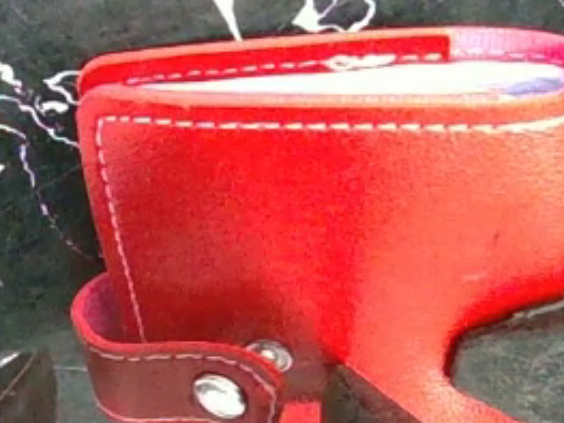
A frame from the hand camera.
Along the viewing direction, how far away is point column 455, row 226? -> 13 centimeters
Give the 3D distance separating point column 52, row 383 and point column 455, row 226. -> 7 centimeters
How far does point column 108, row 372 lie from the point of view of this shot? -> 14 centimeters
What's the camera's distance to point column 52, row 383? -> 15 centimeters
